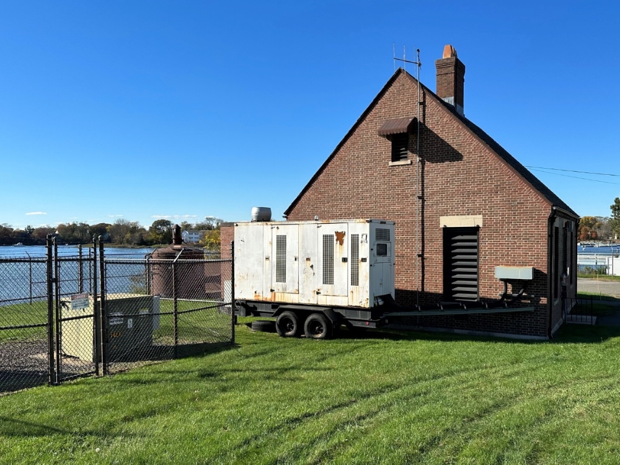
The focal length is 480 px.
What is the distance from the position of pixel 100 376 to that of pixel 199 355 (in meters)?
1.98

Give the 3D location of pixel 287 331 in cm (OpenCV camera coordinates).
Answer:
(-58, 258, 1267)

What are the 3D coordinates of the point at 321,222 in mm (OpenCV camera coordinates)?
(293, -240, 12077)

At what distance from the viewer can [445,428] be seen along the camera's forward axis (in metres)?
5.39

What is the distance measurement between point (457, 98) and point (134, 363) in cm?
1339

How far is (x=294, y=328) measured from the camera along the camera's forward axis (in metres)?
12.3

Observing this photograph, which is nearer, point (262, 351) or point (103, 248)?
point (103, 248)

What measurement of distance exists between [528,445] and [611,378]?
148 inches

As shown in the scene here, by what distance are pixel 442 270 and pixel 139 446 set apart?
9.90 m

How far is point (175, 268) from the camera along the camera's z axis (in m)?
10.1

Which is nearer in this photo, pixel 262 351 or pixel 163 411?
pixel 163 411

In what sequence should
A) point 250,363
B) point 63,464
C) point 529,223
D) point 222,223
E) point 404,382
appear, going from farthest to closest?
point 222,223
point 529,223
point 250,363
point 404,382
point 63,464

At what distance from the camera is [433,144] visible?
13535 mm

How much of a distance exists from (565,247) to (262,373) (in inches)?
441

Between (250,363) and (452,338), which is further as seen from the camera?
(452,338)

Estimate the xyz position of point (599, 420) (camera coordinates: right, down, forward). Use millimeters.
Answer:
(3482, 2265, 5672)

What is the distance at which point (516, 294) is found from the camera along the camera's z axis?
1212cm

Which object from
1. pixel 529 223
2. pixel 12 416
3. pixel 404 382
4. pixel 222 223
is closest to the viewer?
pixel 12 416

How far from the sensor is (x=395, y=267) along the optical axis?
45.5 feet

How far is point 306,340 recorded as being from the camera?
11.8m

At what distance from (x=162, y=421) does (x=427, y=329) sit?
9.08 meters

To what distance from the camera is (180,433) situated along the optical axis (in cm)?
542

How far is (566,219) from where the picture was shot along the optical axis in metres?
15.1
